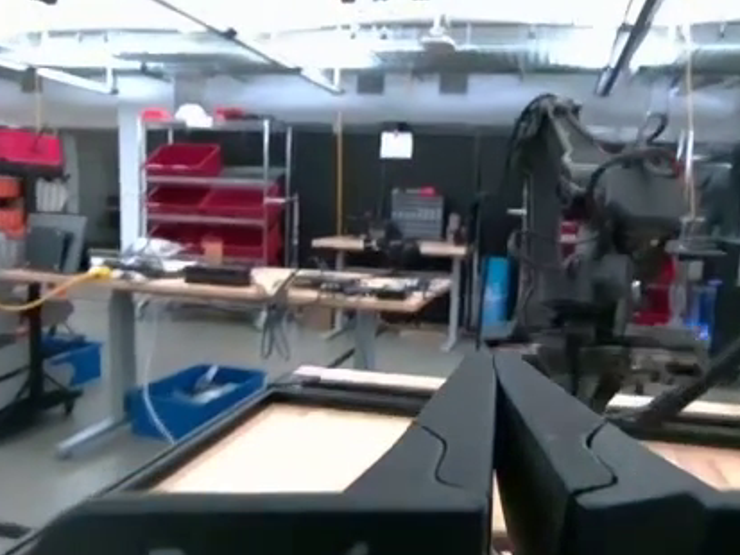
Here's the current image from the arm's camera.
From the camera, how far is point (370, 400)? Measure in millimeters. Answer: Around 803mm.
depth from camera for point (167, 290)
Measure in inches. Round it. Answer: Point (167, 290) sits about 91in away.
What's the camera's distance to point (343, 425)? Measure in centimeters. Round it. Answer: Roughly 75cm.
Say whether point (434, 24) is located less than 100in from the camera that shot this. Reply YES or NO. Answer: NO
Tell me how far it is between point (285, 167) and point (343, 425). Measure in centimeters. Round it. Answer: Roughly 459cm in a straight line.
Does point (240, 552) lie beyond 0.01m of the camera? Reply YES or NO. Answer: YES
